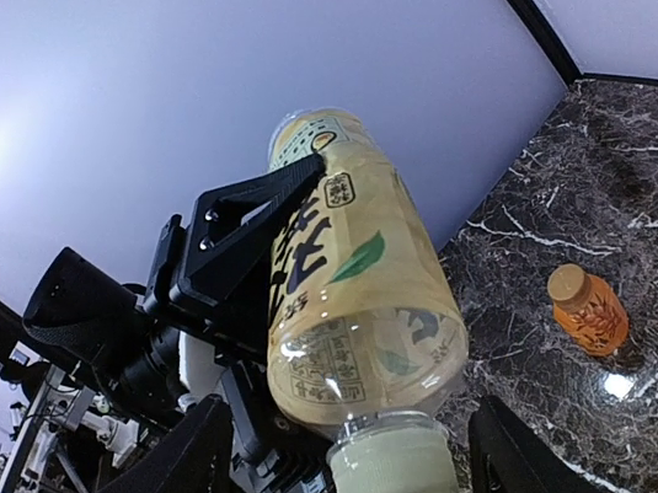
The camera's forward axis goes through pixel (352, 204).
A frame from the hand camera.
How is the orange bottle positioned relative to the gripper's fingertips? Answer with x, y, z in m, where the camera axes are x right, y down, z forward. (0.219, 0.042, 0.242)
